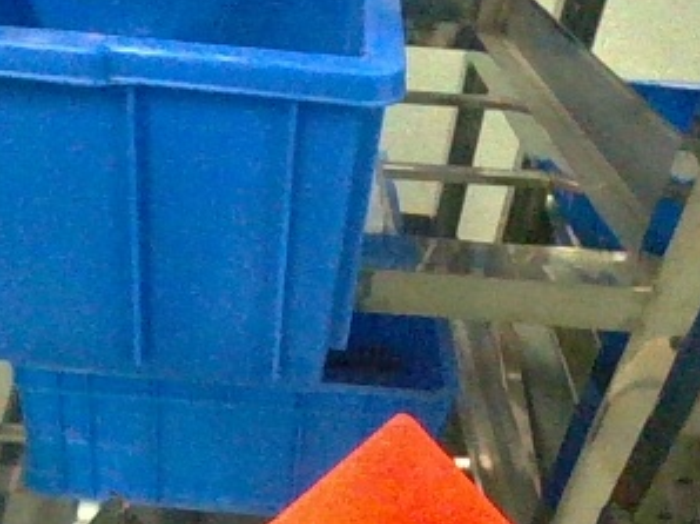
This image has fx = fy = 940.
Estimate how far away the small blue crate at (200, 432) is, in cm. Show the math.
Actual span ≈ 41.8 cm
Edge pixels: (27, 460), (454, 392)
Span in the image = √((454 - 27)² + (460 - 392)²) = 432 px
Depth = focal length · actual span / span in the image = 940 · 41.8 / 432 = 91.0 cm
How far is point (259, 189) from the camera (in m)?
0.40
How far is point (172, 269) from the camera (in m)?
0.42
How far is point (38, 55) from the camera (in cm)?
35.6
